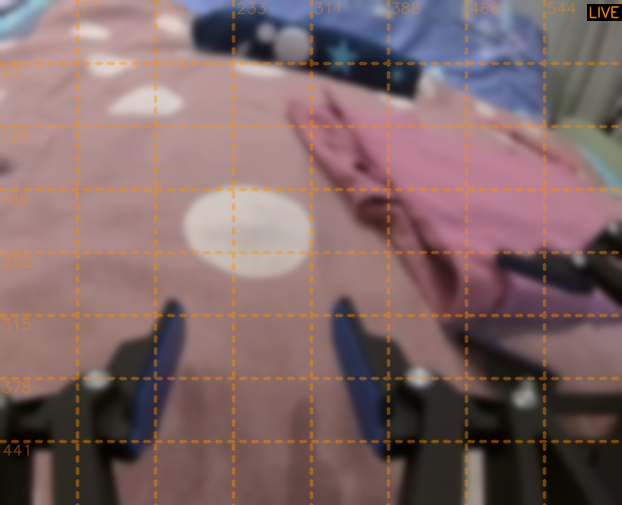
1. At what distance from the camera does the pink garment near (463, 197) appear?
Maybe 280 millimeters.
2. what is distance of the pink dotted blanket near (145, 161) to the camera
It's 211 millimeters away.
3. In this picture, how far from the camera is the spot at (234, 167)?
Depth: 230 millimeters.
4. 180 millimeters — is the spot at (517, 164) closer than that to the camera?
nope
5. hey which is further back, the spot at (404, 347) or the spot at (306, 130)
The spot at (306, 130) is the more distant one.
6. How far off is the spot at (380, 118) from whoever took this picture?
About 382 millimeters.
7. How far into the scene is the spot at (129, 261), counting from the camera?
It's about 152 millimeters away.
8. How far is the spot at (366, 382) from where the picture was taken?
87 millimeters.
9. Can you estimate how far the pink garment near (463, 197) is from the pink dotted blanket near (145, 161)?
Best guess: 239 millimeters.
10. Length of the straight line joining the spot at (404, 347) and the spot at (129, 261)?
I'd say 131 millimeters.
